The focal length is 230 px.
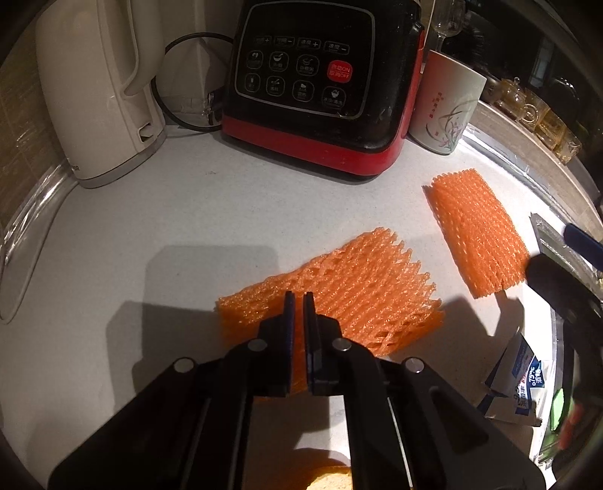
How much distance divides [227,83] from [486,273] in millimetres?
296

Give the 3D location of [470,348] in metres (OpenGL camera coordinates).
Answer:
(0.132, -0.078, -0.127)

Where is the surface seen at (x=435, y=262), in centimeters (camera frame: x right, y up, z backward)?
(11.5, -1.4, -16.8)

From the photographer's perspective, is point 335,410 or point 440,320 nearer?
point 335,410

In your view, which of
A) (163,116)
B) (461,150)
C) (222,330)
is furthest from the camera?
(461,150)

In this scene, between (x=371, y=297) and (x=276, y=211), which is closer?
(x=371, y=297)

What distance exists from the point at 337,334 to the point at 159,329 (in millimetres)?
116

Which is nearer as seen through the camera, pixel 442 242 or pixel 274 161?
pixel 442 242

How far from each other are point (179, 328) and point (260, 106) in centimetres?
19.2

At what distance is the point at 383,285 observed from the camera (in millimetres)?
137

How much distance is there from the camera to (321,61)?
0.137 meters

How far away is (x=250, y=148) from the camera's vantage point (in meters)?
0.235

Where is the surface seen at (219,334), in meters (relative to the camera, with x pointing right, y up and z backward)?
(-0.047, -0.055, -0.130)

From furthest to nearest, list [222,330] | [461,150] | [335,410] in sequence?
[461,150], [222,330], [335,410]

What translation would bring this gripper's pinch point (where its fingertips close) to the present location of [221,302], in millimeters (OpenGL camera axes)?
(-48, -1, -9)

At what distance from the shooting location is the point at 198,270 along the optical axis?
153 millimetres

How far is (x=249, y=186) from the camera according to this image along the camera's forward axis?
20.2 cm

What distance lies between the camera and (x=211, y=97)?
23.8cm

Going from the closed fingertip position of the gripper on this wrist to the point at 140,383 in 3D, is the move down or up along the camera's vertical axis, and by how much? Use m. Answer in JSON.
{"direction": "down", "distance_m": 0.053}

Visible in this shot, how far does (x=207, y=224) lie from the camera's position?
0.175 metres

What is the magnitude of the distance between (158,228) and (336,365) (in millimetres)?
172

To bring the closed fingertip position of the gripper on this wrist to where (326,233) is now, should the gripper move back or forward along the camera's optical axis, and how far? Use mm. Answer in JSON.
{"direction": "forward", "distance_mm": 47}

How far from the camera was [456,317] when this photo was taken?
14.2cm

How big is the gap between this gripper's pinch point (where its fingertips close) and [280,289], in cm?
1.6

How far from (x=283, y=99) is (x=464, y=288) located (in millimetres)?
221

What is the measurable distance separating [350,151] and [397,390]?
17.6 cm

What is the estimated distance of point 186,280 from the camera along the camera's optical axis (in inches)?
5.81
